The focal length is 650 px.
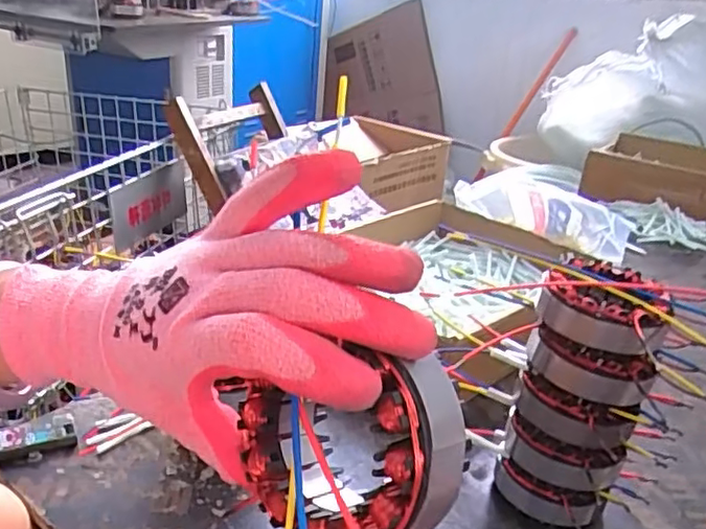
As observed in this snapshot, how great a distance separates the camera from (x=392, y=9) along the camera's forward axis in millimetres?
2387

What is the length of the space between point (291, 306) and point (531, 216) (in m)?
0.740

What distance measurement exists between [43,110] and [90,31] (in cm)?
24.2

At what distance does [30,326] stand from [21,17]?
5.982 ft

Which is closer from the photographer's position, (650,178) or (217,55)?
(650,178)

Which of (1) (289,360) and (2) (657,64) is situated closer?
(1) (289,360)

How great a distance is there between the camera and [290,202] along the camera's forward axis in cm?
23.3

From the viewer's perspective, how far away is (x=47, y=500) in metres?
0.479

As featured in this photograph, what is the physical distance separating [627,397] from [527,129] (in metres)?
1.653

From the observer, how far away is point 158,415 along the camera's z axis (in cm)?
25.8

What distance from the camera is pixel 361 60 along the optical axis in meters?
2.501

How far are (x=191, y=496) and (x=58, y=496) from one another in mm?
104

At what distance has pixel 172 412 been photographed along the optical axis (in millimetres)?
256

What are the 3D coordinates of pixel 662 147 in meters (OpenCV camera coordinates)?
(0.604, -0.225, 1.362)

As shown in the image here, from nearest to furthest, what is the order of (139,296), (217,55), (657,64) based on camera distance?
1. (139,296)
2. (657,64)
3. (217,55)

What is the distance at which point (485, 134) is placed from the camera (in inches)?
97.46

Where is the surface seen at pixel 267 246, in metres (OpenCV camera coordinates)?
(-0.030, -0.006, 0.226)

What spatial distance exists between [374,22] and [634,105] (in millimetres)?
1225

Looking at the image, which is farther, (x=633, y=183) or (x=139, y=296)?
(x=633, y=183)

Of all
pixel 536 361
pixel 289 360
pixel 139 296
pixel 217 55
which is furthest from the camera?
pixel 217 55

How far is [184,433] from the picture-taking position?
0.261 m

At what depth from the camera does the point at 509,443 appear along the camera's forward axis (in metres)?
0.529

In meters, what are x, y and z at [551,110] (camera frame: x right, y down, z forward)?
(0.457, -0.354, 1.596)
